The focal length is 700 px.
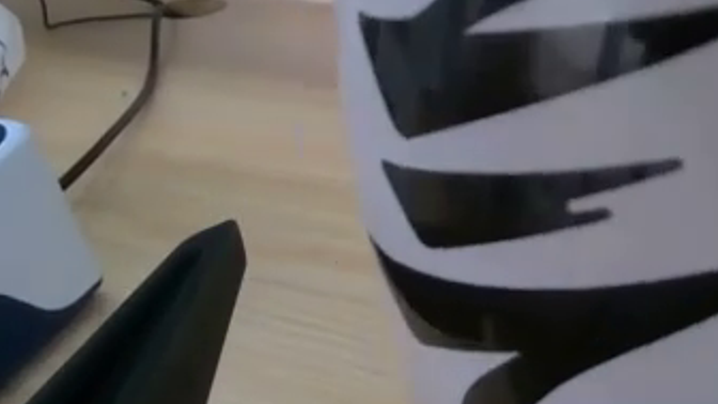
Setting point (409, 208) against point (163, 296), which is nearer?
point (409, 208)

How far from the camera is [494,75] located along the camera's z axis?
0.160 ft

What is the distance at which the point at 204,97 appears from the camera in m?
0.42

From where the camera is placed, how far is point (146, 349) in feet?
0.30

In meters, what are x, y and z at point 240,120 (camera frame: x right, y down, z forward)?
(-0.061, -0.042, 0.392)

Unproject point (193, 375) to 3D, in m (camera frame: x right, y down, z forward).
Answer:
(-0.022, 0.024, 0.098)

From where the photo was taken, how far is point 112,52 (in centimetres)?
49.3

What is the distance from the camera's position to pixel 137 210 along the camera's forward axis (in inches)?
12.90

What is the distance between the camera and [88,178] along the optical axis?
35.8cm

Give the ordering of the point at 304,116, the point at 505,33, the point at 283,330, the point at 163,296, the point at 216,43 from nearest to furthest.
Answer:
1. the point at 505,33
2. the point at 163,296
3. the point at 283,330
4. the point at 304,116
5. the point at 216,43

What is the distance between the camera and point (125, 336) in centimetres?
9.4

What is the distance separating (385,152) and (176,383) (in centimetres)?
5.1

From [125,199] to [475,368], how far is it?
0.987 ft

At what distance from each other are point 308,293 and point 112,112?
21.1 centimetres

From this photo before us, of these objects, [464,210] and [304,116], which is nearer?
[464,210]

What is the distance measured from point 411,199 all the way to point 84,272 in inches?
9.23

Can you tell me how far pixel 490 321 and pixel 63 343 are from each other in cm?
23.3

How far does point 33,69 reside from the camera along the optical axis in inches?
18.79

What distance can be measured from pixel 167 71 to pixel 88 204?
14.7 centimetres

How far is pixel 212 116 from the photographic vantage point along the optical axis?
0.40 metres

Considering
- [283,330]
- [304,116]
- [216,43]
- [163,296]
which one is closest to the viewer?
[163,296]

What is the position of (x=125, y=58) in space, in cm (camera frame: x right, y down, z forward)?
(-14.5, -8.9, 48.2)

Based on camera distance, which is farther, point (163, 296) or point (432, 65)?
point (163, 296)
